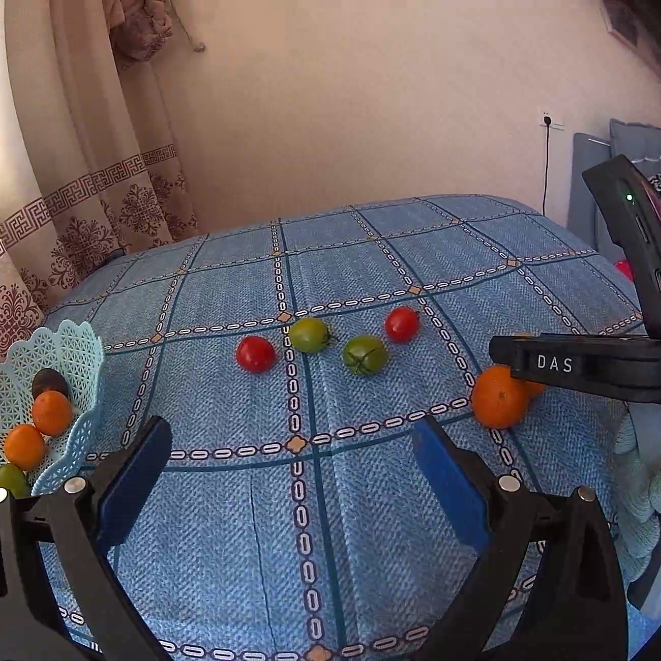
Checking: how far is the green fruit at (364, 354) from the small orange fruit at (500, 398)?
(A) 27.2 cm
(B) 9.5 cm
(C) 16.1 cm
B
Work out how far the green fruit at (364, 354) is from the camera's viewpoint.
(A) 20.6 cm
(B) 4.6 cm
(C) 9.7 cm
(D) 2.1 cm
A
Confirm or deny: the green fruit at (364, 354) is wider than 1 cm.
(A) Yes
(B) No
A
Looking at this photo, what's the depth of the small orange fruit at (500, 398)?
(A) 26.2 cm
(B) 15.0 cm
B
